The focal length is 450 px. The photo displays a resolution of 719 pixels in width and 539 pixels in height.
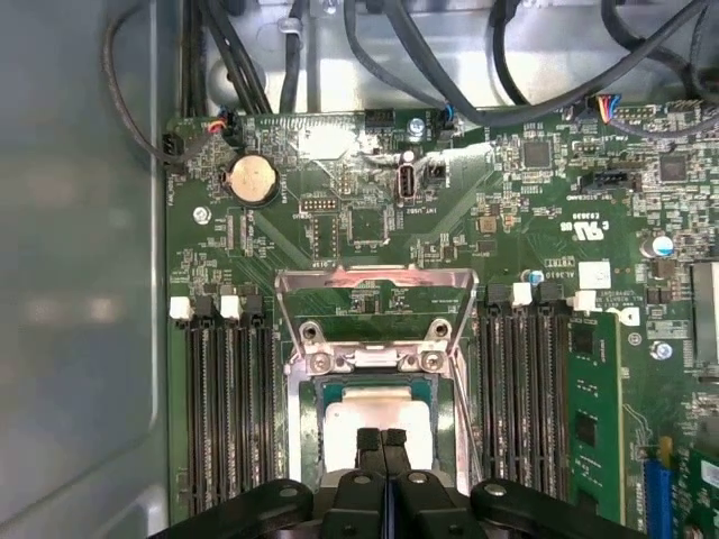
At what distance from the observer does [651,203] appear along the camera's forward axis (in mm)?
189

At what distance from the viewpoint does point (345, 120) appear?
195mm

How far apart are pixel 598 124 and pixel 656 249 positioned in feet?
0.194

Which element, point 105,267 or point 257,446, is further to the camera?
point 257,446

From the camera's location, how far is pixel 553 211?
0.190 meters

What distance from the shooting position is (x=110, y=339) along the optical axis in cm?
15.6

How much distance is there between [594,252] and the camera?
0.189m

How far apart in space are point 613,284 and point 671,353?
1.43 inches

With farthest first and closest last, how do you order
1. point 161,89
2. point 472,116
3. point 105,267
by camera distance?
1. point 161,89
2. point 472,116
3. point 105,267

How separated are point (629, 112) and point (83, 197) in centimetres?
21.7

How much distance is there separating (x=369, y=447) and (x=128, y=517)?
9.8cm

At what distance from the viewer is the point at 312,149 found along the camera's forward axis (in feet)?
0.638

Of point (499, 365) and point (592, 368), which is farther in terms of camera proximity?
point (499, 365)

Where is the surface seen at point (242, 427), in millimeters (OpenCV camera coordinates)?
(-49, 65, 189)

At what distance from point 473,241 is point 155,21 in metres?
0.166

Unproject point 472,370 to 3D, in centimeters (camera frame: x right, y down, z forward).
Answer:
(4.9, 4.0, 18.7)

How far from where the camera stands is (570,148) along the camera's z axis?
19.1 centimetres

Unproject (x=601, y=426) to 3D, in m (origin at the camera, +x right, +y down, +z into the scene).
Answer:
(0.089, 0.055, 0.161)

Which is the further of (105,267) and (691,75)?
(691,75)

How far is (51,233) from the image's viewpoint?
0.417 ft

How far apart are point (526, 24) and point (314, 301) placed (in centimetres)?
16.3

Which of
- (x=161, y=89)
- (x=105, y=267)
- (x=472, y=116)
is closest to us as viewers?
(x=105, y=267)

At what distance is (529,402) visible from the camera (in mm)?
185
